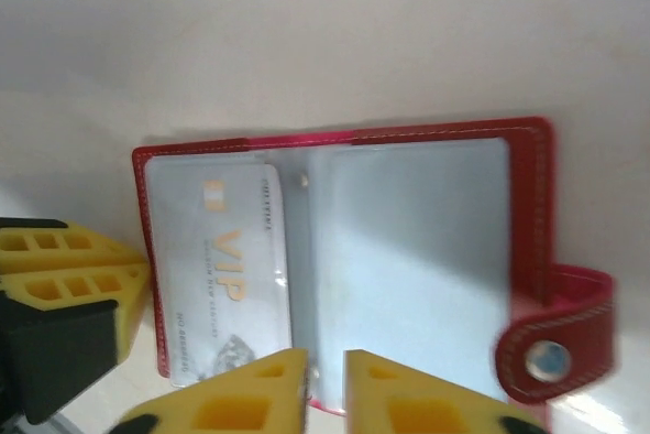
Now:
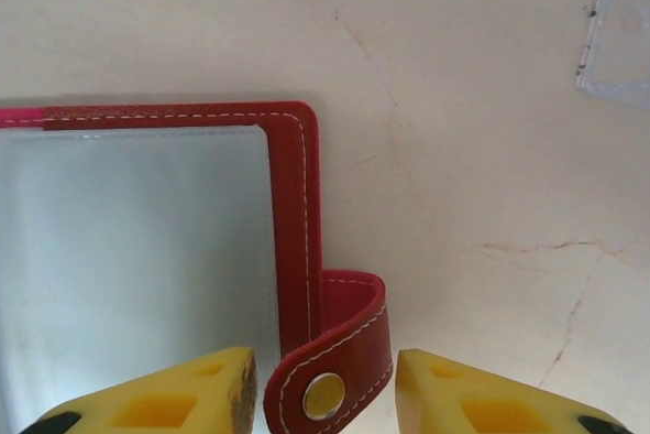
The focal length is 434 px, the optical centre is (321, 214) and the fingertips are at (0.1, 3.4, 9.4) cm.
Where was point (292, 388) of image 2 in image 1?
[518, 345]
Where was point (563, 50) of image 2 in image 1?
out of view
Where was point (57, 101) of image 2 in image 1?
[362, 125]
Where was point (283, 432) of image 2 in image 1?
[507, 380]
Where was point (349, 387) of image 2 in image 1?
[573, 361]
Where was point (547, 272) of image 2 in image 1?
out of view
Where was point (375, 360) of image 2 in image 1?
[600, 348]
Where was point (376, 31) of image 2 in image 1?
[635, 47]
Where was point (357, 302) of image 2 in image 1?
[586, 293]
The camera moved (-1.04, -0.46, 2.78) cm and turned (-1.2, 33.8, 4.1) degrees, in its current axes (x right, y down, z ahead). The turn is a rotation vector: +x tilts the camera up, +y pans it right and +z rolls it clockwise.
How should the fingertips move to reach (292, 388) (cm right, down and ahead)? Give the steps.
Match in image 1: (518, 345)
Lens distortion: small
Corrected for the turn = (518, 345) rotated by (1.2, -33.8, -4.1) degrees = (257, 320)
Disparity in y = 320 - 388 = -68 px
Pixels from centre = 320 - 214 = 106 px
Depth = (focal length * move down - pixels from centre * move ahead) / disparity = (434 * (-0.46) - 106 * 2.78) / (-68) = (-199.64 - 294.68) / (-68) = -494.32 / (-68) = 7.3 cm
Right of the camera = (x - centre x) * depth / focal length = (292 - 321) * 7.3 / 434 = -0.5 cm
Down from the camera = (y - centre y) * depth / focal length = (388 - 214) * 7.3 / 434 = 2.9 cm
From the fingertips = (right, down, depth) - fingertips = (-0.5, 2.9, 7.3) - (0.1, 3.4, 9.4) = (-0.6, -0.5, -2.1) cm
Between the fingers? maybe
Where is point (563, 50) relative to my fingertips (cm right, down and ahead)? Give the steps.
Match in image 1: out of view, so can't triangulate
Estimated depth: about 11.0 cm
Right of the camera = (x - centre x) * depth / focal length = (563 - 321) * 11.0 / 434 = 6.1 cm
Down from the camera = (y - centre y) * depth / focal length = (50 - 214) * 11.0 / 434 = -4.2 cm
From the fingertips = (right, down, depth) - fingertips = (6.1, -4.2, 11.0) - (0.1, 3.4, 9.4) = (6.0, -7.6, 1.6) cm
Between the fingers? no
